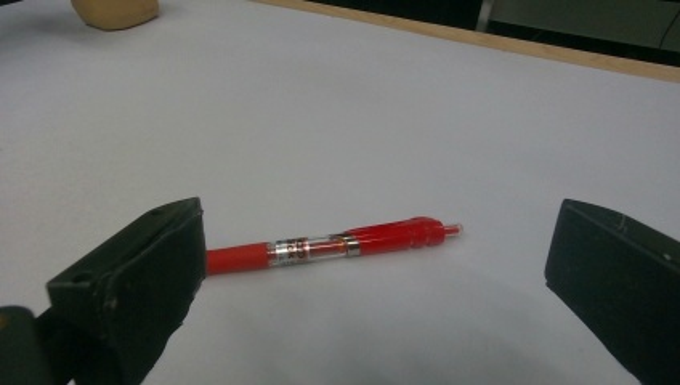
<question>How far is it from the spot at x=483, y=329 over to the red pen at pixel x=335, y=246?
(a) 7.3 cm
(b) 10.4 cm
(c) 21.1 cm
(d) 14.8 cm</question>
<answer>(a) 7.3 cm</answer>
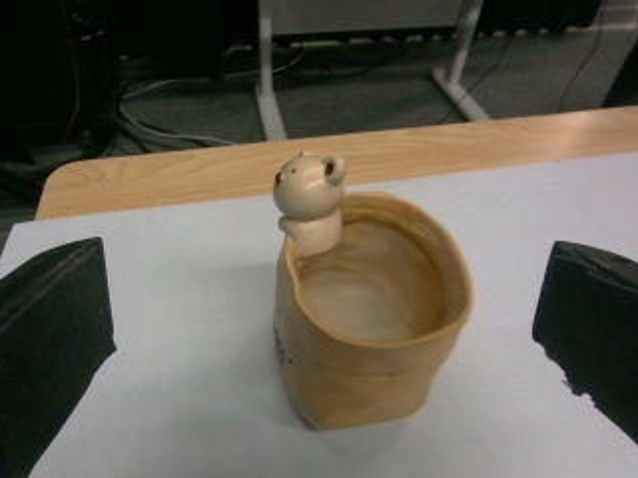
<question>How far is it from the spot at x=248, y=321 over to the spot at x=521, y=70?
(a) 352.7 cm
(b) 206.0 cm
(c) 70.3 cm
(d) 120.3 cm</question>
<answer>(b) 206.0 cm</answer>
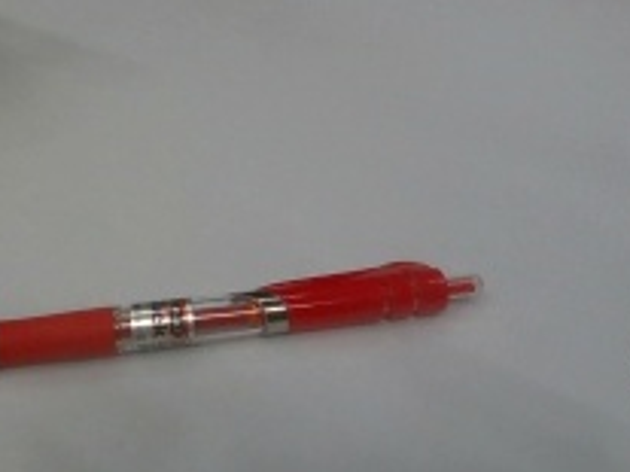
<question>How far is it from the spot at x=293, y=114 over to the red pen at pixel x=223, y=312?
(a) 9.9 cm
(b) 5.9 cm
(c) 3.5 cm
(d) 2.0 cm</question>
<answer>(a) 9.9 cm</answer>
